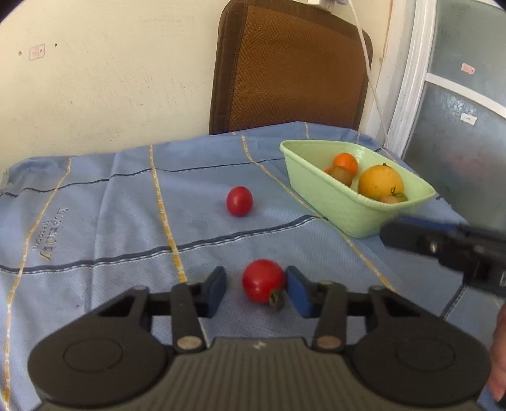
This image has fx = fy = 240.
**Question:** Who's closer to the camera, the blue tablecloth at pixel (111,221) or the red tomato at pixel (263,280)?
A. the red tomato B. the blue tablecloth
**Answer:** A. the red tomato

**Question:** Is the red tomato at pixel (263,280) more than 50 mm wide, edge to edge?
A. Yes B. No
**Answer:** B. No

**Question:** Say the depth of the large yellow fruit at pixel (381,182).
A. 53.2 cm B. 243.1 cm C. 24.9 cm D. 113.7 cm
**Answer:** C. 24.9 cm

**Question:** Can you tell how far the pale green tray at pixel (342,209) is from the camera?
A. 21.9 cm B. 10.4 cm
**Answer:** A. 21.9 cm

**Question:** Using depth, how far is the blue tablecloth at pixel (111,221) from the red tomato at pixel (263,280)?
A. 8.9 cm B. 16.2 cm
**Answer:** B. 16.2 cm

